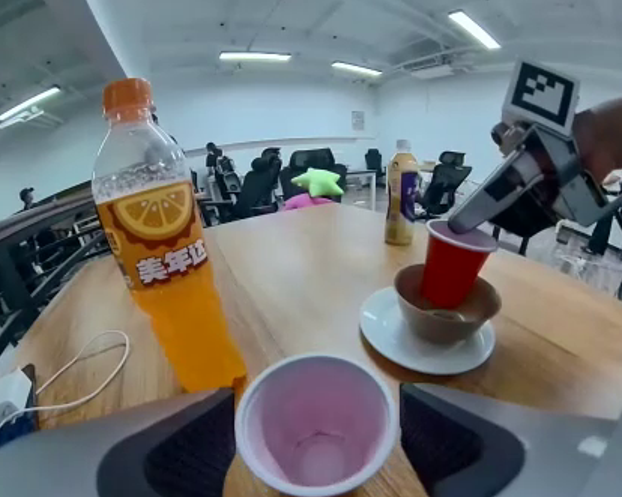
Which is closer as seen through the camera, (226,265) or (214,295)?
(214,295)

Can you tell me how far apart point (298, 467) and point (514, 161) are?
307 mm

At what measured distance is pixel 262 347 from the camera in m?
0.23

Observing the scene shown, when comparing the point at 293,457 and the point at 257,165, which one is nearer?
the point at 293,457

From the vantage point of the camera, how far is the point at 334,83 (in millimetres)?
5712

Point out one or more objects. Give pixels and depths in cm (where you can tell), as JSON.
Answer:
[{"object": "brown bowl", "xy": [486, 311]}, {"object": "orange soda bottle", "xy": [157, 246], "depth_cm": 12.0}, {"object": "white saucer", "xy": [395, 337], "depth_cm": 22.1}]

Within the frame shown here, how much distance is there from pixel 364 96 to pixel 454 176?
5333 millimetres

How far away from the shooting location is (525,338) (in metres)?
0.19

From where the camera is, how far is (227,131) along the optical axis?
16.748 ft

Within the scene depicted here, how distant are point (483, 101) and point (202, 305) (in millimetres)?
6314

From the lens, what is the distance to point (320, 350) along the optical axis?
22.3 cm

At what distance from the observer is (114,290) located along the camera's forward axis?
0.41m

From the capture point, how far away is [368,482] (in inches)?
3.90

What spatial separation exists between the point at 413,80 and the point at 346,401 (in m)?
7.35

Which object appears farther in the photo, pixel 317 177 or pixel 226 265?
pixel 317 177

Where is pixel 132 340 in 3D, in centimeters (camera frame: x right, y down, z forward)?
(-25.0, 11.9, 25.5)

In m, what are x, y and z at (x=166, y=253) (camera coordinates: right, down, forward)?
(-0.086, 0.001, 0.124)

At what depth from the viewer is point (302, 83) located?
5394 mm
